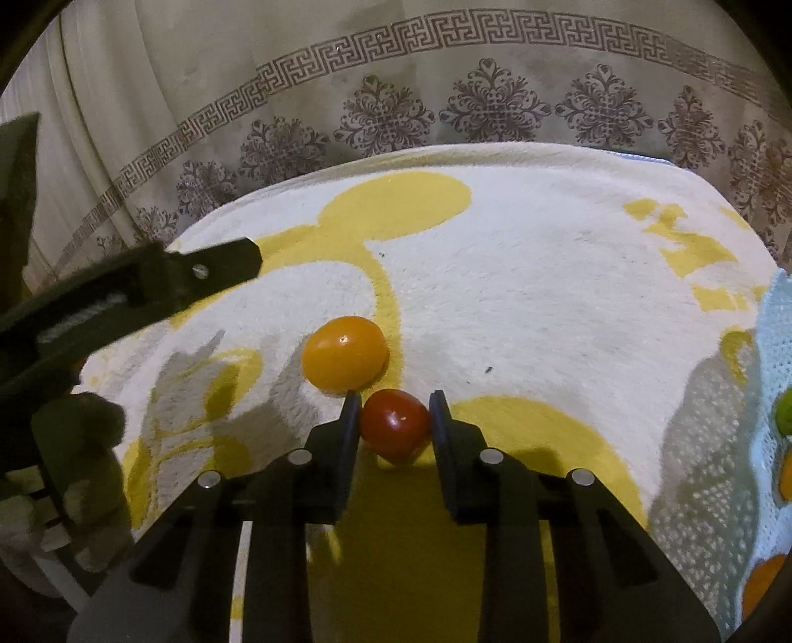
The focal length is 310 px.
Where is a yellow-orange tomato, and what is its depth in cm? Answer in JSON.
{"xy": [344, 351], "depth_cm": 13.8}
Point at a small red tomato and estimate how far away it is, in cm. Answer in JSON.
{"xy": [395, 423], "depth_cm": 11.1}
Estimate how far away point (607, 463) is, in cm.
9.2
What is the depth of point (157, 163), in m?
0.361
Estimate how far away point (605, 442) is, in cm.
9.8
